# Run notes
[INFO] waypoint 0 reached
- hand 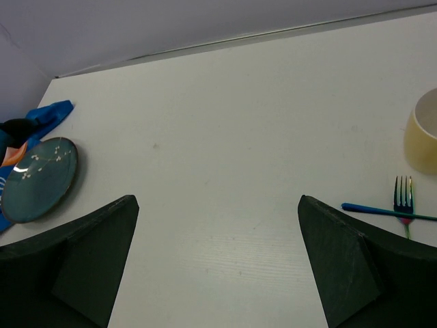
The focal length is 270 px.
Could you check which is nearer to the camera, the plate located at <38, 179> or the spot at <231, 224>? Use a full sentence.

In the comparison between the plate located at <38, 179> and the spot at <231, 224>, the closer to the camera is the spot at <231, 224>.

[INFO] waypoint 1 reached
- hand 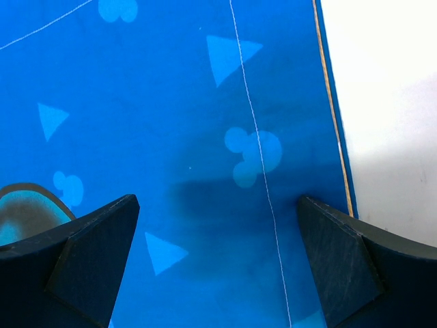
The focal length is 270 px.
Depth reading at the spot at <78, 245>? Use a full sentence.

The distance from the camera to the spot at <78, 245> comes out to 3 inches.

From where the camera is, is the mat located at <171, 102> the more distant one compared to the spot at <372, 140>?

yep

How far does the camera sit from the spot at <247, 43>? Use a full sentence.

The distance between the lens and the spot at <247, 43> is 6 inches.

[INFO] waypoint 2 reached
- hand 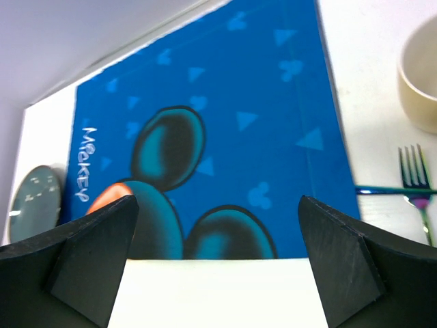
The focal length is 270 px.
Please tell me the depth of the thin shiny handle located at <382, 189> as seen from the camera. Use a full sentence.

Relative to the camera, the thin shiny handle located at <382, 189> sits at a depth of 11 inches.

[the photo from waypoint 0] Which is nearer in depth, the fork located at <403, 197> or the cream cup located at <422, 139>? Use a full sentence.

Between the cream cup located at <422, 139> and the fork located at <403, 197>, the nearer to the camera turns out to be the cream cup.

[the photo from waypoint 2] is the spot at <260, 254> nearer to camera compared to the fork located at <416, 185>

nope

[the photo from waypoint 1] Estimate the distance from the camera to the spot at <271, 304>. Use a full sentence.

Measured from the camera, the spot at <271, 304> is 6 inches away.

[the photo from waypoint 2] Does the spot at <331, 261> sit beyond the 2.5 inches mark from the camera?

yep

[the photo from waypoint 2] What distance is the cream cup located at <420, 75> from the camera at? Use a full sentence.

The cream cup located at <420, 75> appears at a camera distance of 10 inches.

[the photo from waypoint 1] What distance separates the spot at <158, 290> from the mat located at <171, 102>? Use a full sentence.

From the spot at <158, 290> to the mat located at <171, 102> it is 5 inches.

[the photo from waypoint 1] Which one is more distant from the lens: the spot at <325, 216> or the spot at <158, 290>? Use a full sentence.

Between the spot at <325, 216> and the spot at <158, 290>, the object deeper in the scene is the spot at <158, 290>.

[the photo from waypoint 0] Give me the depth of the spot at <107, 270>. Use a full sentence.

The distance from the camera to the spot at <107, 270> comes out to 4 inches.

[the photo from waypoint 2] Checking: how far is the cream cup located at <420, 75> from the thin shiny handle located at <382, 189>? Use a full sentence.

A string stretched from the cream cup located at <420, 75> to the thin shiny handle located at <382, 189> would measure 5 inches.

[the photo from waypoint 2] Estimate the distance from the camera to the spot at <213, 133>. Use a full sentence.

The z-distance from the camera to the spot at <213, 133> is 16 inches.

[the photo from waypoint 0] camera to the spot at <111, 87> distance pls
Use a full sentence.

From where the picture was taken, the spot at <111, 87> is about 28 inches away.

